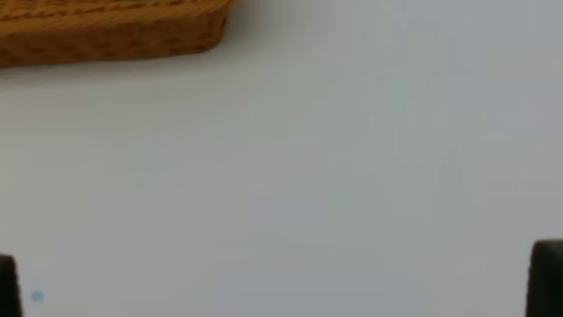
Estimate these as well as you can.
Is 70cm more than the distance from the fingertips to the tan basket seen at (53, 31)? (yes/no)
Yes
